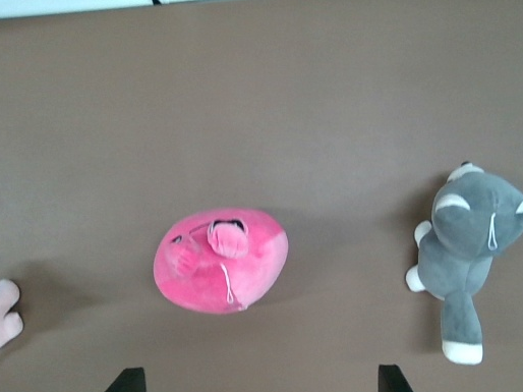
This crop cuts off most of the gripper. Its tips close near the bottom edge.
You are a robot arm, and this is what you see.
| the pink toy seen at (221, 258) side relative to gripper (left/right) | left |
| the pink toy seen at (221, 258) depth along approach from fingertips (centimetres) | 31.8 |
